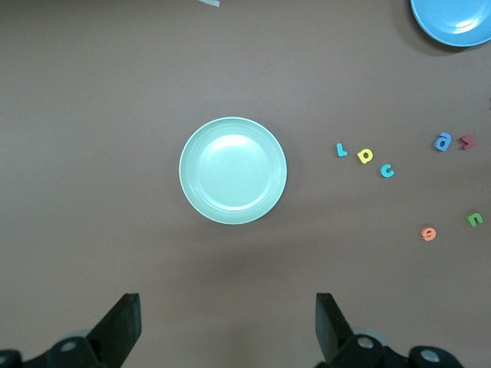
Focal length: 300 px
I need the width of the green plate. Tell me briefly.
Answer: The span of the green plate from edge to edge is 19.6 cm.
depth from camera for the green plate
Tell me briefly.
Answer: From where the picture was taken, the green plate is about 56.2 cm away.
